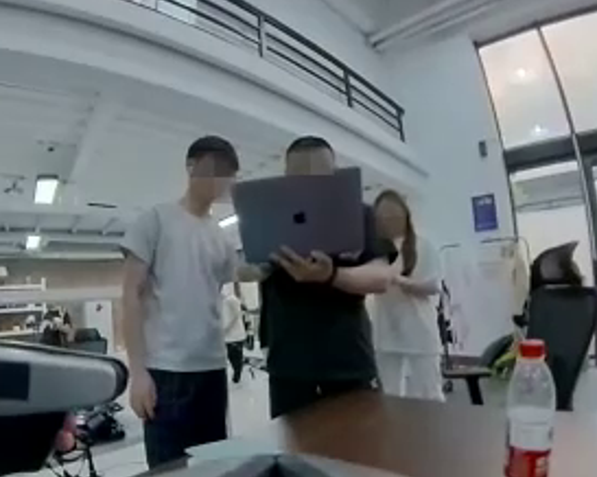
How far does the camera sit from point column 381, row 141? 10.8 ft
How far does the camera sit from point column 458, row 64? 13.1 ft
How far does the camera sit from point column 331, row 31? 12.4 ft
